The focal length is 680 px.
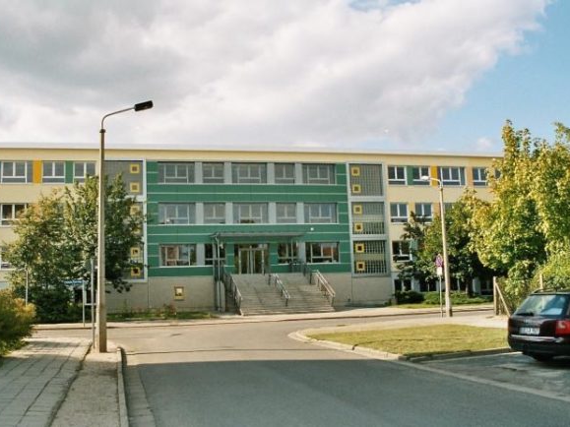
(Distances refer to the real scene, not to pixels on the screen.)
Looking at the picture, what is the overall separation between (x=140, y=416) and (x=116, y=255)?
29943mm

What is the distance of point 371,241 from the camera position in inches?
2037

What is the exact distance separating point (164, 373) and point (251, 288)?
98.4 ft

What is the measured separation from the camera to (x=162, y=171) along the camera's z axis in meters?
47.9

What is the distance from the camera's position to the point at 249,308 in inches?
1604

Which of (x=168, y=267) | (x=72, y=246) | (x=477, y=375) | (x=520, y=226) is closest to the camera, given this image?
(x=477, y=375)

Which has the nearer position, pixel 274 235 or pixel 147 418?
pixel 147 418

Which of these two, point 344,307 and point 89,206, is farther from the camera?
point 344,307

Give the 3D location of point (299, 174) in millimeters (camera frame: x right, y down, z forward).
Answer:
(1086, -2875, 50371)

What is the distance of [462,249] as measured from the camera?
44788 mm

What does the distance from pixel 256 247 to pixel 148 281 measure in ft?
26.0

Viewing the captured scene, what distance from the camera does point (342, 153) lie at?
51.4m

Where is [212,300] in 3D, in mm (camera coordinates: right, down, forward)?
(-5037, 6021, 46897)

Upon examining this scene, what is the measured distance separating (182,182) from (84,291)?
887 inches

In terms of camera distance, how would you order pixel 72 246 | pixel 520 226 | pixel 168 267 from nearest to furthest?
1. pixel 520 226
2. pixel 72 246
3. pixel 168 267

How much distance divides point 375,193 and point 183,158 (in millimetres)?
14905

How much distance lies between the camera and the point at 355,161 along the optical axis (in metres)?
52.0

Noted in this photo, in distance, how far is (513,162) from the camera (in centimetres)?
3058

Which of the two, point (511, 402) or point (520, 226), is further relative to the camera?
point (520, 226)

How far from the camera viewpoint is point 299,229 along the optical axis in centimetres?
4962

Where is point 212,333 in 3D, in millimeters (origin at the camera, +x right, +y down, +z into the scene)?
(-2850, 4677, 26533)

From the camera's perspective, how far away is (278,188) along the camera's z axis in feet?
162

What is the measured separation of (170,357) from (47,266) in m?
22.5
